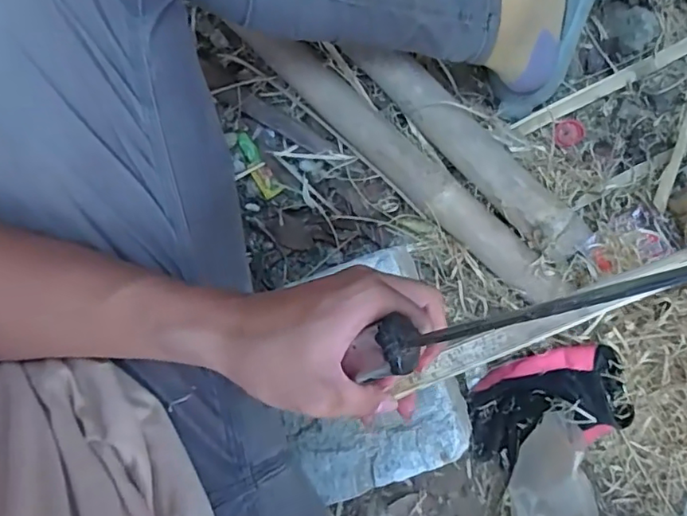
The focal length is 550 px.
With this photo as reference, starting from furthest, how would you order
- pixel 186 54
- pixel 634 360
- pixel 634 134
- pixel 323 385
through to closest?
pixel 634 134, pixel 634 360, pixel 186 54, pixel 323 385

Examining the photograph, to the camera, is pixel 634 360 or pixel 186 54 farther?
pixel 634 360

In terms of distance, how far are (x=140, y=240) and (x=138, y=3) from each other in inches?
5.90

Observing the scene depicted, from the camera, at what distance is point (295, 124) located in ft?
2.069

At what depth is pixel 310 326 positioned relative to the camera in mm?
309

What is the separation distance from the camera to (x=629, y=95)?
0.578m

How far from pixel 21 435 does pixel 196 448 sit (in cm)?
9.2

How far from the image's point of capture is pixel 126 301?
322 mm

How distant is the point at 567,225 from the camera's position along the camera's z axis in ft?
1.764

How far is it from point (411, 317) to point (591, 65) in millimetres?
453

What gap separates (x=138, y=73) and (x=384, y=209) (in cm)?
31.0

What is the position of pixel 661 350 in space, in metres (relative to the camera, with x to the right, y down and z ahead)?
(0.319, 0.094, 0.525)

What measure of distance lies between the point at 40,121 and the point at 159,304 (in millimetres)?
145

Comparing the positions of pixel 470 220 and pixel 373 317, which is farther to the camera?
pixel 470 220

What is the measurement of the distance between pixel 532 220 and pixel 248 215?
31.5 cm

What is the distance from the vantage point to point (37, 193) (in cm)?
37.2

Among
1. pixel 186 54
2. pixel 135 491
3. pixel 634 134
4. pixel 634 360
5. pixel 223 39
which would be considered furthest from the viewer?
pixel 223 39

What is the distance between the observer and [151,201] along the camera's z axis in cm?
37.5

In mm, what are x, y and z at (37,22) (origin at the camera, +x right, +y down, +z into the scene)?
(-182, -144, 355)

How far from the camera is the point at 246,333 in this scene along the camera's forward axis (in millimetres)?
315

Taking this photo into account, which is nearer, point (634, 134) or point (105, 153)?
point (105, 153)

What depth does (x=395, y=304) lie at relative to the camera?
1.059ft

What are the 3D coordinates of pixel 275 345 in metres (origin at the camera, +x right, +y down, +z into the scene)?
(-0.034, 0.045, 0.308)
